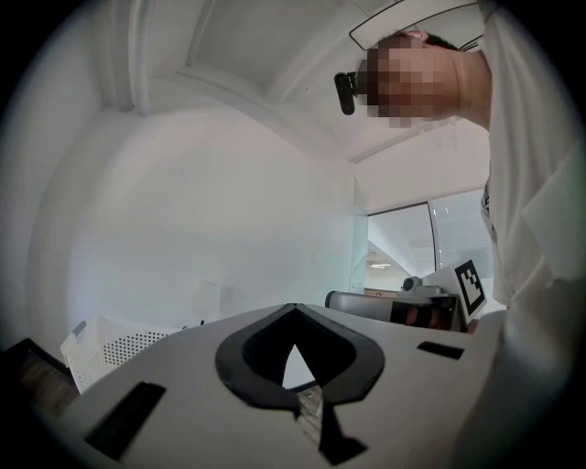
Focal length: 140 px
Report the depth difference of point (355, 209) with respect to point (217, 188). Round it. Reply in plain English.
by 93 centimetres

distance from point (346, 249) to point (355, 209)? Round it. Reply in plain English.
My estimate is 63 centimetres.

what is distance of point (276, 242) to the camera
Round it. Reply in plain English.
106 centimetres from the camera.

Camera-wise, point (229, 134) or point (298, 164), which is closer? Reply in plain English.
Point (229, 134), it seems.

If I drew a straight line from point (298, 164) to point (217, 188), how long would it be? Round it. Reply in plain English.
Around 83 centimetres.

